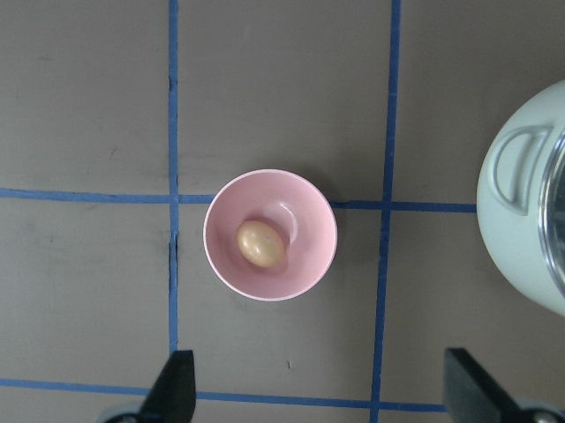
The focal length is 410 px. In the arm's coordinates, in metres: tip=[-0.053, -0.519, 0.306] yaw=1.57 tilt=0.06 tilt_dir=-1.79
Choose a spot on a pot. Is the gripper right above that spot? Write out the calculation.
Pot: at (521, 191)
Where the gripper would land: (310, 240)
Gap right in the picture: about 0.167 m
Gap up in the picture: about 0.058 m
Picture right, in the arm's axes = (cos(yaw), sin(yaw)) = (cos(1.57), sin(1.57)) = (0.001, 1.000)
Picture up, in the arm's axes = (-sin(yaw), cos(yaw)) = (-1.000, 0.001)
Move = gap right * picture right + gap up * picture up = 0.167 * (0.001, 1.000) + 0.058 * (-1.000, 0.001) = (-0.058, 0.167) m
Goal = tip + move = (-0.053, -0.519) + (-0.058, 0.167) = (-0.111, -0.352) m
Distance to move = sqrt((-0.058)^2 + 0.167^2) = 0.177 m
Lined up (within 0.02 m)? 0.177 >= 0.02, so no
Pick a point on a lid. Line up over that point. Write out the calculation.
Lid: at (550, 241)
Where the gripper would land: (310, 240)
Gap right in the picture: about 0.188 m
Gap up in the picture: about 0.018 m
Picture right, in the arm's axes = (cos(yaw), sin(yaw)) = (cos(1.57), sin(1.57)) = (0.001, 1.000)
Picture up, in the arm's axes = (-sin(yaw), cos(yaw)) = (-1.000, 0.001)
Move = gap right * picture right + gap up * picture up = 0.188 * (0.001, 1.000) + 0.018 * (-1.000, 0.001) = (-0.018, 0.188) m
Goal = tip + move = (-0.053, -0.519) + (-0.018, 0.188) = (-0.071, -0.331) m
Distance to move = sqrt((-0.018)^2 + 0.188^2) = 0.189 m
Lined up to begin with (within 0.02 m)? 0.189 >= 0.02, so no
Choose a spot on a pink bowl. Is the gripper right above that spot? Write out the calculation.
Pink bowl: at (279, 198)
Where the gripper would land: (310, 240)
Gap right in the picture: about -0.035 m
Gap up in the picture: about 0.046 m
Picture right, in the arm's axes = (cos(yaw), sin(yaw)) = (cos(1.57), sin(1.57)) = (0.001, 1.000)
Picture up, in the arm's axes = (-sin(yaw), cos(yaw)) = (-1.000, 0.001)
Move = gap right * picture right + gap up * picture up = -0.035 * (0.001, 1.000) + 0.046 * (-1.000, 0.001) = (-0.046, -0.035) m
Goal = tip + move = (-0.053, -0.519) + (-0.046, -0.035) = (-0.099, -0.554) m
Distance to move = sqrt((-0.046)^2 + (-0.035)^2) = 0.058 m
Lined up (within 0.02 m)? 0.058 >= 0.02, so no
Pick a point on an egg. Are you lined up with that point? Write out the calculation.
Egg: at (259, 242)
Where the gripper would land: (310, 240)
Gap right in the picture: about -0.054 m
Gap up in the picture: about 0.001 m
Picture right, in the arm's axes = (cos(yaw), sin(yaw)) = (cos(1.57), sin(1.57)) = (0.001, 1.000)
Picture up, in the arm's axes = (-sin(yaw), cos(yaw)) = (-1.000, 0.001)
Move = gap right * picture right + gap up * picture up = -0.054 * (0.001, 1.000) + 0.001 * (-1.000, 0.001) = (-0.001, -0.054) m
Goal = tip + move = (-0.053, -0.519) + (-0.001, -0.054) = (-0.054, -0.573) m
Distance to move = sqrt((-0.001)^2 + (-0.054)^2) = 0.054 m
Lined up (within 0.02 m)? 0.054 >= 0.02, so no
